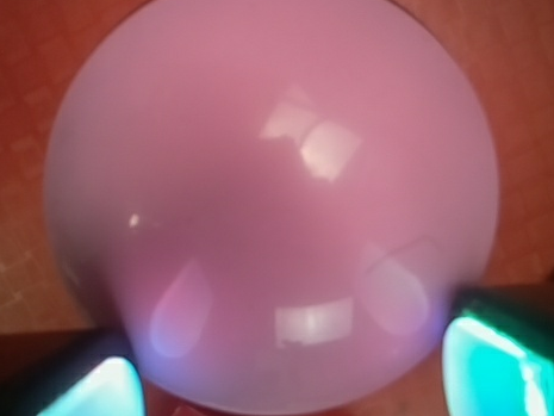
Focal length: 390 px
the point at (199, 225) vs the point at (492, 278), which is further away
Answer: the point at (492, 278)
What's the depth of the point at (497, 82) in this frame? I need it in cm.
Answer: roughly 8.6 cm
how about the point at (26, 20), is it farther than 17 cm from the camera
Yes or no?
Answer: no
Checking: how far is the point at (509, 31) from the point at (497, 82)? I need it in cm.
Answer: roughly 1.2 cm
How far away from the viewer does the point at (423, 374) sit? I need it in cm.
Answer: roughly 9.7 cm
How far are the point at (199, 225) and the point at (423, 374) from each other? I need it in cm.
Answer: roughly 7.2 cm
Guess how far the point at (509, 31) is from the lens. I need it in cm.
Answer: roughly 8.4 cm
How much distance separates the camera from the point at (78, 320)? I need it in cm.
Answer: roughly 9.3 cm
